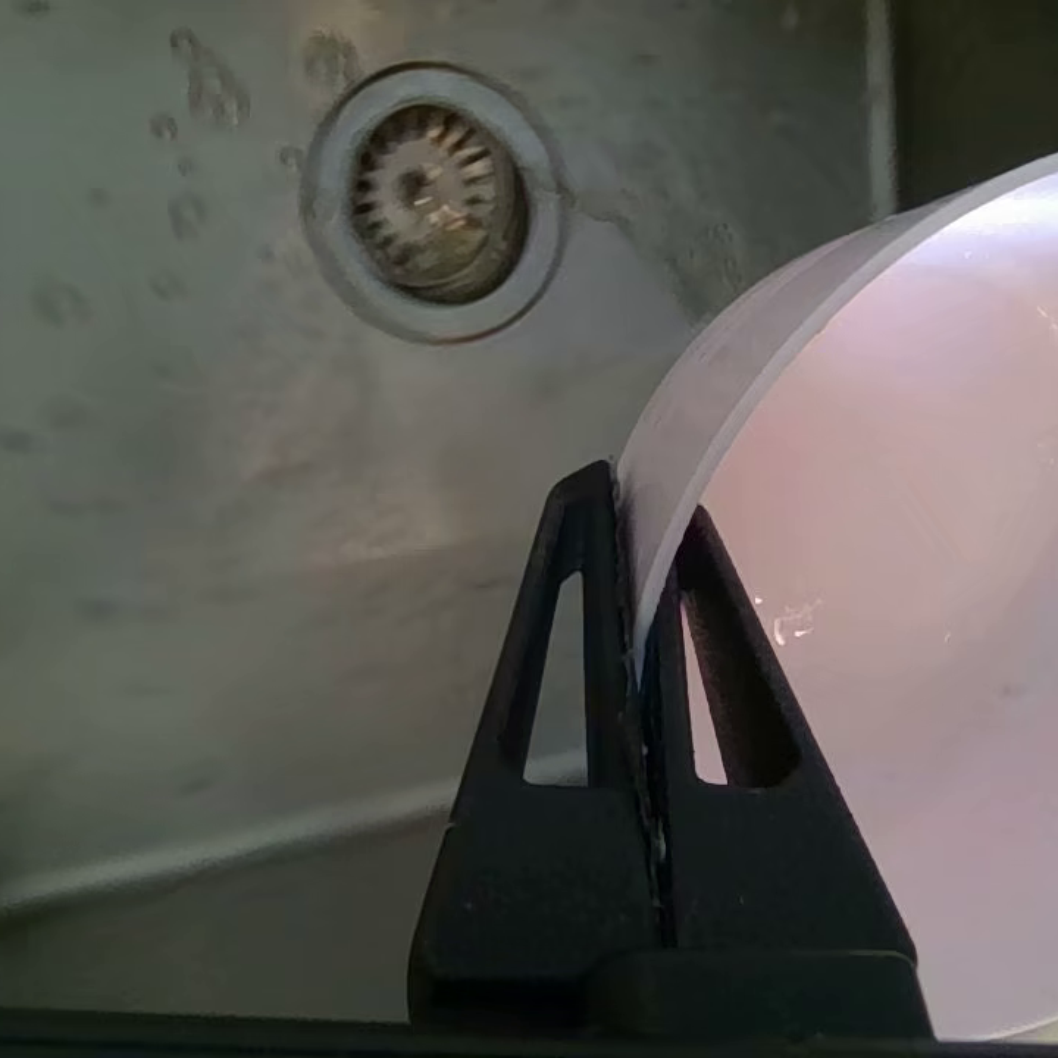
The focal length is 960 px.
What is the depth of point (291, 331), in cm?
39.3
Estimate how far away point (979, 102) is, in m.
0.415
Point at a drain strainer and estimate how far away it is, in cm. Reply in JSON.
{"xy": [432, 188], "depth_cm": 39.5}
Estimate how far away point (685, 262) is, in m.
0.440
